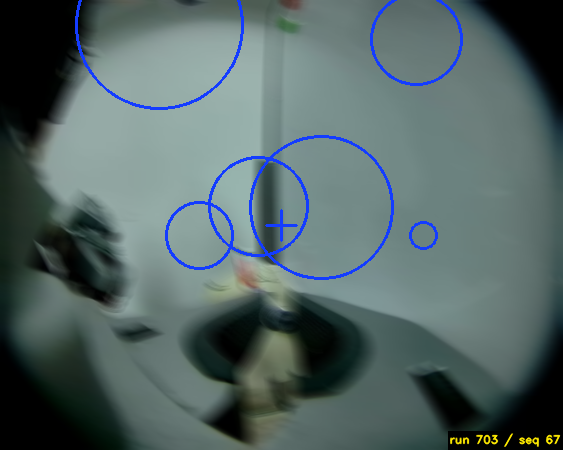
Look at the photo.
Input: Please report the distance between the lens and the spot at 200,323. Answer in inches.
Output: 1.8 in
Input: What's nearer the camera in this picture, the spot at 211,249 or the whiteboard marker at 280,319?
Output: the whiteboard marker at 280,319
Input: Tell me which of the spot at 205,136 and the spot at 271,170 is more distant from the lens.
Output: the spot at 205,136
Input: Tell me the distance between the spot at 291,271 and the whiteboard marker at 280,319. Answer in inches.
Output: 2.0 in
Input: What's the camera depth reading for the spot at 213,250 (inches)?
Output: 16.3 in
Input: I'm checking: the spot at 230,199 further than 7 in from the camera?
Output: yes
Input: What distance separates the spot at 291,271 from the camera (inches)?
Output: 5.3 in
